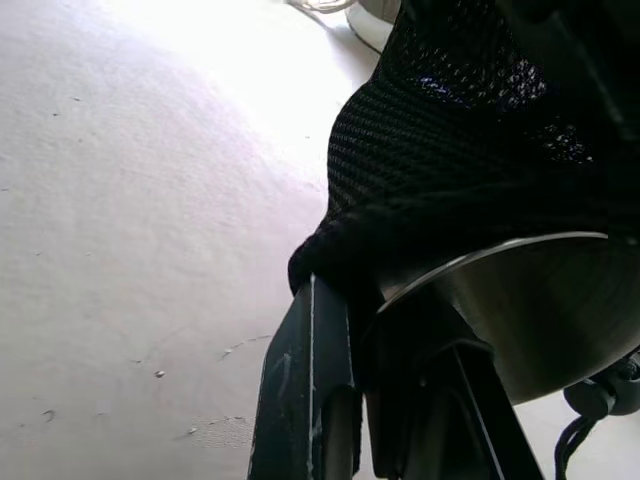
Operator: Find the distance between point (63,186) and point (41,142).
(A) 2.9 centimetres
(B) 4.6 centimetres
(C) 1.2 centimetres
(D) 1.8 centimetres
Robot: A
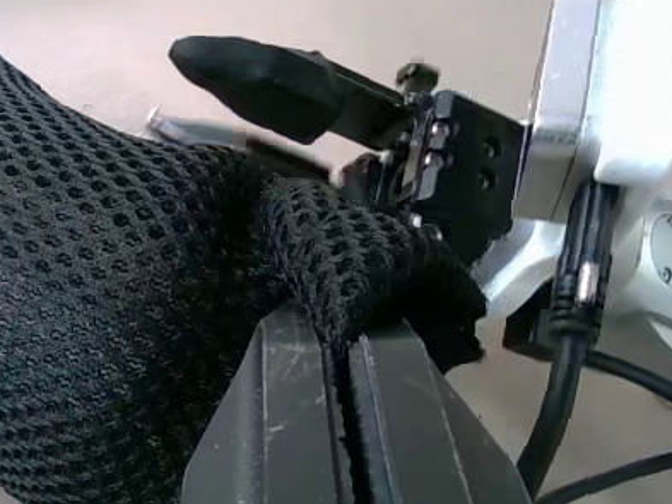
Operator: Find the distance between point (123,87) and point (582,322).
(A) 17.9 centimetres
(B) 3.1 centimetres
(C) 5.5 centimetres
(D) 10.0 centimetres
Robot: A
